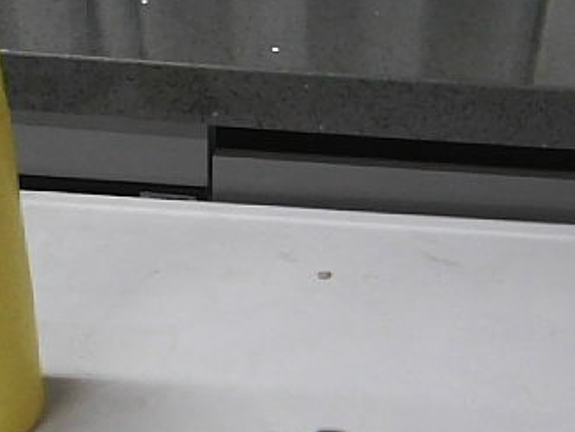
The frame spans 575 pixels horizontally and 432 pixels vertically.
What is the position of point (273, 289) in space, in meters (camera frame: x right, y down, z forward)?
(-0.008, 0.042, 0.497)

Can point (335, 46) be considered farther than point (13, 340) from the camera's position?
Yes

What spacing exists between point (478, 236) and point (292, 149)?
13.9 centimetres

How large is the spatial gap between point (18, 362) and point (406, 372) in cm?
18.5

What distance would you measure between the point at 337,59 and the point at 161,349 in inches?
9.56

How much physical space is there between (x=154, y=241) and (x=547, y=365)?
0.247m

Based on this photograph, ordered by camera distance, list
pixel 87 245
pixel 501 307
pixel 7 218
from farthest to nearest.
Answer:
pixel 87 245 > pixel 501 307 > pixel 7 218

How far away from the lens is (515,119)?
0.549 metres

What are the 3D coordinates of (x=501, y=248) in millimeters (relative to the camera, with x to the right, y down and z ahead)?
(136, 21, 551)

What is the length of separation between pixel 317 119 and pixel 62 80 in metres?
0.164

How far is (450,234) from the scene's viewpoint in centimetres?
56.6

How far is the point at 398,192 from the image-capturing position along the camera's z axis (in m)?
0.597

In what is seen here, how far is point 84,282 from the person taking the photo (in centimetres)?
49.7

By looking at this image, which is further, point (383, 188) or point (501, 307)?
point (383, 188)

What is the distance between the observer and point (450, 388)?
41.7cm

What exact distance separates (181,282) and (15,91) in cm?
17.8

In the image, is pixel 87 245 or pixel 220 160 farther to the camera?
pixel 220 160

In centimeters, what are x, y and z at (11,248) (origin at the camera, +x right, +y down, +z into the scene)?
(-10.4, 1.2, 33.0)

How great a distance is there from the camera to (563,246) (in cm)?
55.6

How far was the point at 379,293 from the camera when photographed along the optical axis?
49.6cm

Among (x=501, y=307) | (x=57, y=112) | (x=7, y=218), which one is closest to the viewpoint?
(x=7, y=218)

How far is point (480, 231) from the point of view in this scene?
573 mm

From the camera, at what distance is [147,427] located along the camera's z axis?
0.383m
